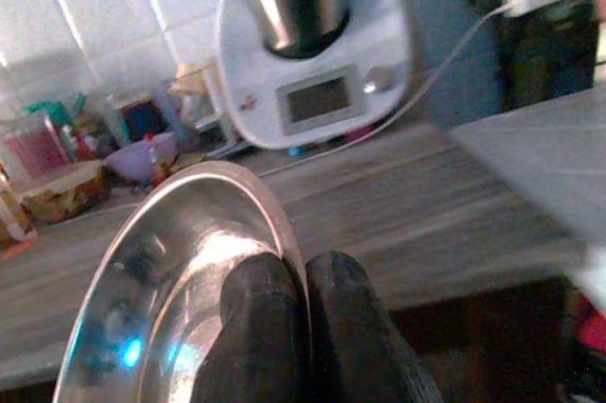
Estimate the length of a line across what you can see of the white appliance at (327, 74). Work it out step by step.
True span ≈ 28.6 cm
Opposite edges: (220, 74), (409, 74)
Apparent span = 409 - 220 = 189 px
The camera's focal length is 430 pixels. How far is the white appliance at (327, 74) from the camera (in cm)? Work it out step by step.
Distance from the camera = focal length · true span / apparent span = 430 · 28.6 / 189 = 65.1 cm
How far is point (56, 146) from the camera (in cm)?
78.0
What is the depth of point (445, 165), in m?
0.423
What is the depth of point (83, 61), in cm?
86.8
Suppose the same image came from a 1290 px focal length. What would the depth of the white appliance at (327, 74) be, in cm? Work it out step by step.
Distance from the camera = focal length · true span / apparent span = 1290 · 28.6 / 189 = 195.2 cm
